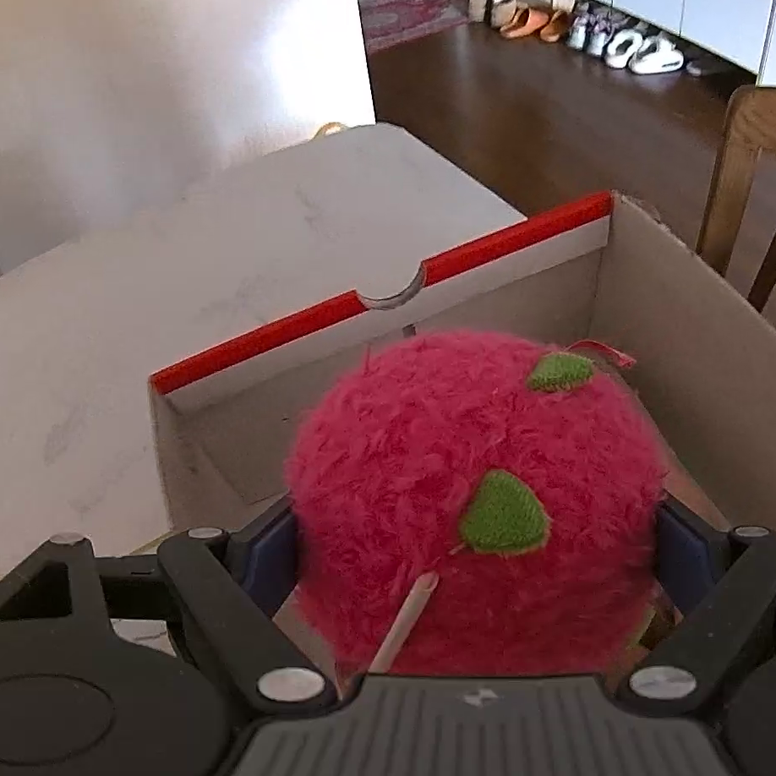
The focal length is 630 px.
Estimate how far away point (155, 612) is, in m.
0.082
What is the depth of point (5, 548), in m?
0.261
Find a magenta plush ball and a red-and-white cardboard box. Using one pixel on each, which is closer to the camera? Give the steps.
Magenta plush ball: pixel (388, 464), depth: about 11.3 cm
Red-and-white cardboard box: pixel (759, 430), depth: about 21.6 cm
Comparison: 11.3 < 21.6
Answer: magenta plush ball
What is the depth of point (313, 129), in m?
1.206
